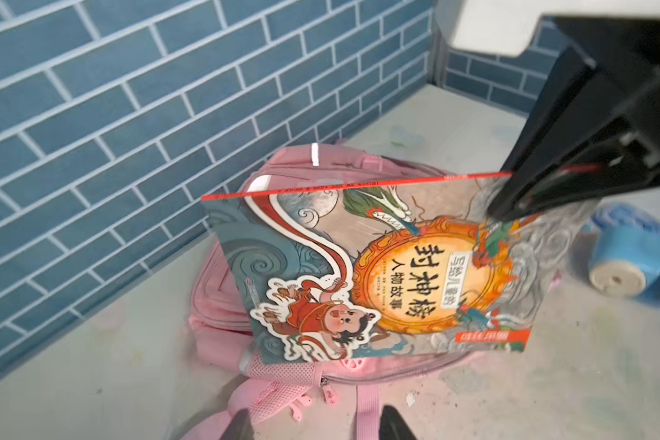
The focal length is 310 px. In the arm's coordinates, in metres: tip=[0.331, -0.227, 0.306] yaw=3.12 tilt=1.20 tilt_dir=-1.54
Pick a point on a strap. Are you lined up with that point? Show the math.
Strap: pixel (368, 393)
Going straight down, the gripper lands: below the picture
Error right in the picture ≈ 0.028 m
Error up in the picture ≈ 0.094 m
Picture right, in the arm's axes = (cos(yaw), sin(yaw)) = (cos(3.12), sin(3.12)) = (-1.000, 0.022)
Picture up, in the arm's axes = (-sin(yaw), cos(yaw)) = (-0.022, -1.000)
Move = error right * picture right + error up * picture up = 0.028 * (-1.000, 0.022) + 0.094 * (-0.022, -1.000) = (-0.030, -0.093) m
Goal = tip + move = (0.331, -0.227) + (-0.030, -0.093) = (0.301, -0.320) m
Length of the move = sqrt((-0.030)^2 + (-0.093)^2) = 0.098 m
Lined up (within 0.02 m)? 0.098 >= 0.02, so no
